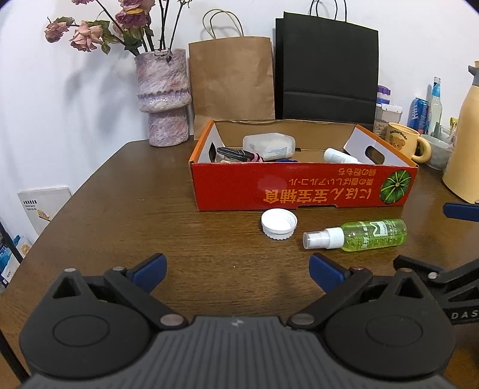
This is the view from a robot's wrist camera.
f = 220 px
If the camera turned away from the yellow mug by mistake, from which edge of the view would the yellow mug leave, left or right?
Right
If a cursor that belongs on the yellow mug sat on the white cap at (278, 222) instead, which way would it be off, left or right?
Left
